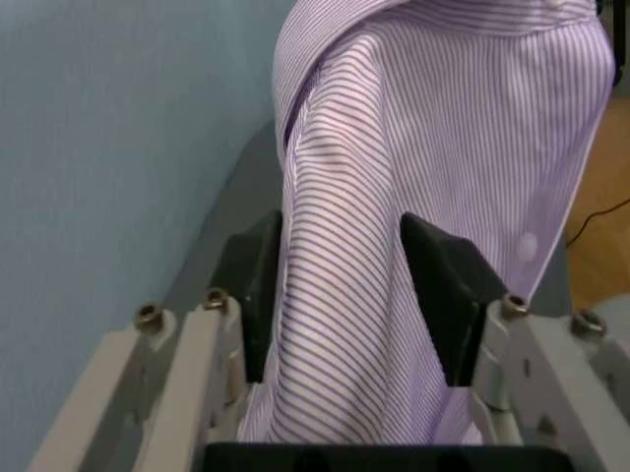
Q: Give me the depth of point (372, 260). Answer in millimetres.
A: Roughly 134 mm.
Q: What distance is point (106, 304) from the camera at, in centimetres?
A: I'd estimate 43.9 cm.
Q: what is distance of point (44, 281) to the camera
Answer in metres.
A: Point (44, 281) sits about 0.365 m away.
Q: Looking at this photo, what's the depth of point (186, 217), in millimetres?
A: Point (186, 217) sits about 568 mm away.
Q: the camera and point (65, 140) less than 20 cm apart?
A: No
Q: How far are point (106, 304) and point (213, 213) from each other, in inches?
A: Estimated: 8.7 in.
